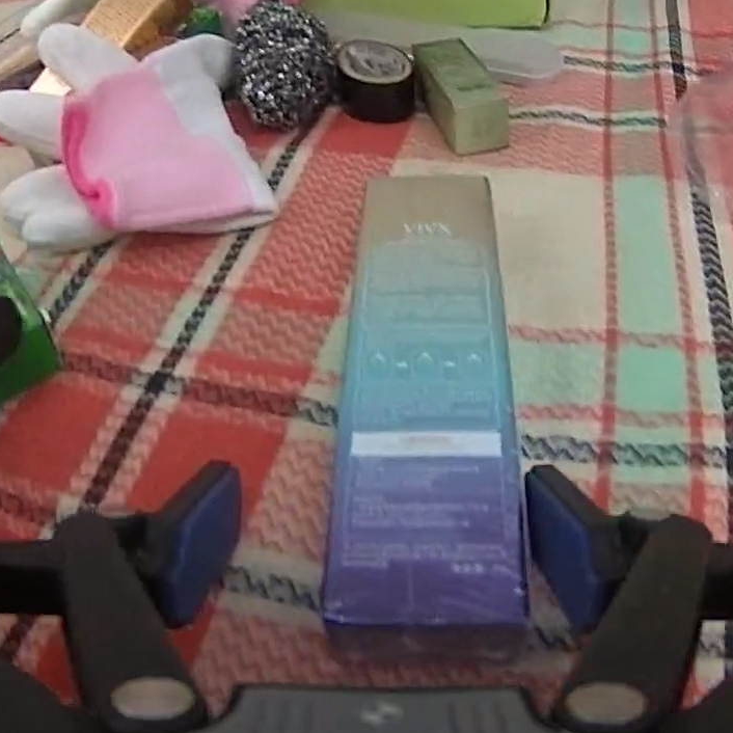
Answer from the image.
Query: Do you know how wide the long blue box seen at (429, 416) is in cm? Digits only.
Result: 3.9
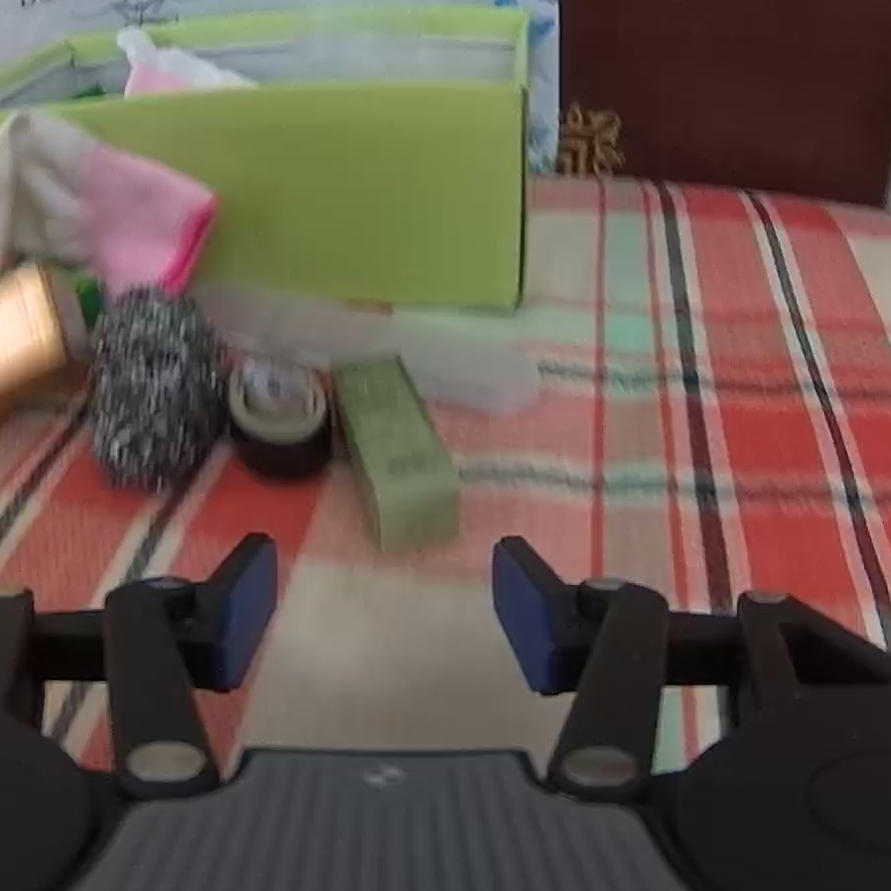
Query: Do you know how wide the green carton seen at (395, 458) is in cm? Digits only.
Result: 2.5
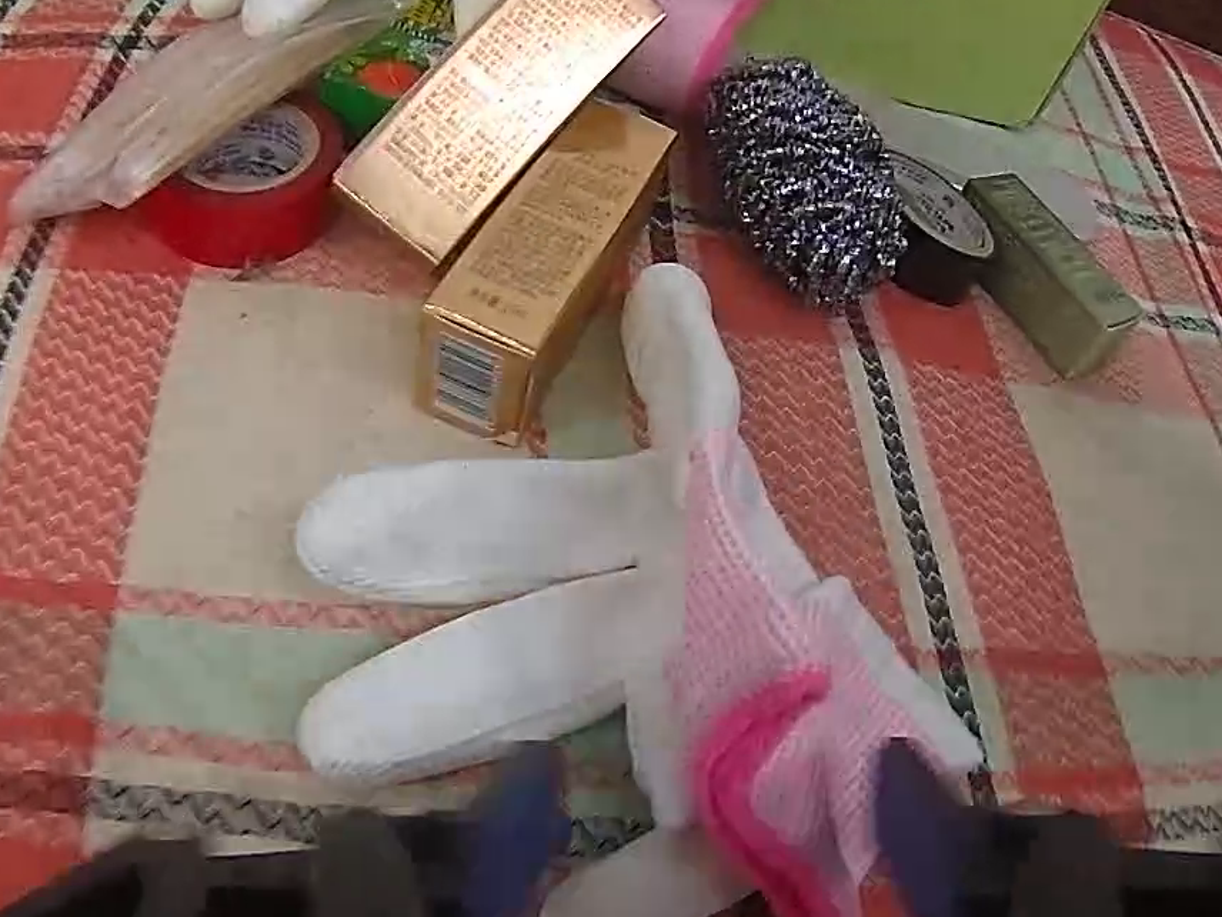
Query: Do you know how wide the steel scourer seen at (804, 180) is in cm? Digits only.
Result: 4.4
